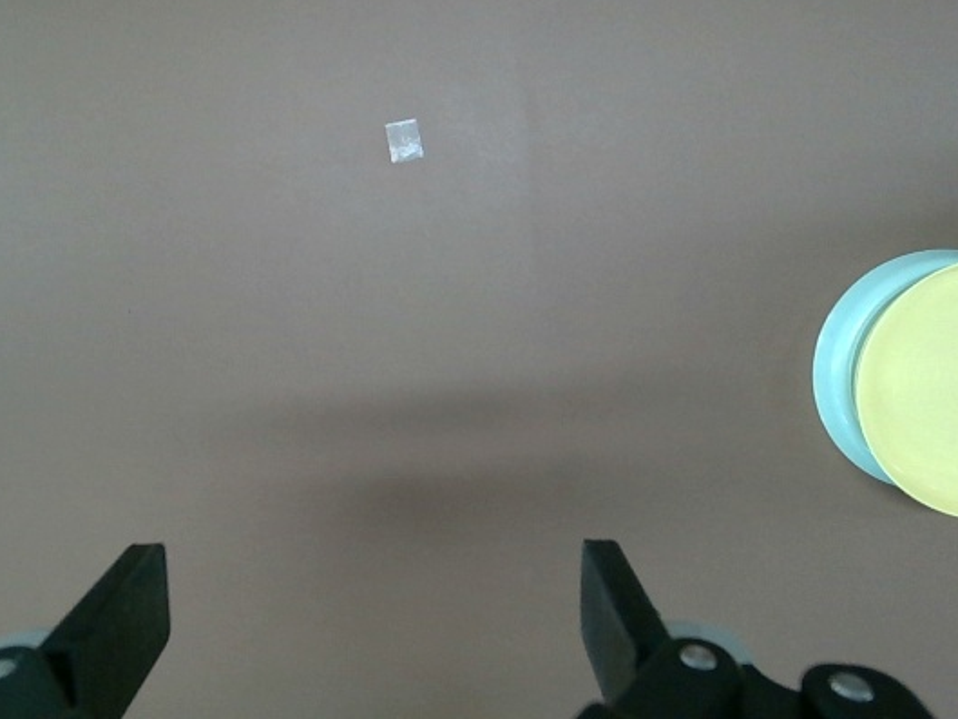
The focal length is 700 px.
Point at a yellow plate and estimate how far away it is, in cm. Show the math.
Position in the image: (926, 355)
Edges: (923, 279), (923, 502)
Size in pixels = 502 - 279 = 223 px
Actual size ≈ 15.3 cm
Depth = focal length × actual size / size in pixels = 700 × 15.3 / 223 = 48.0 cm
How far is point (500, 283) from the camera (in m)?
0.529
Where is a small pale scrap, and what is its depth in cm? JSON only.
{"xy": [402, 134], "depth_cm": 52.3}
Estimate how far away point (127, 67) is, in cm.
53.1
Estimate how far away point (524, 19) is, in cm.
51.2
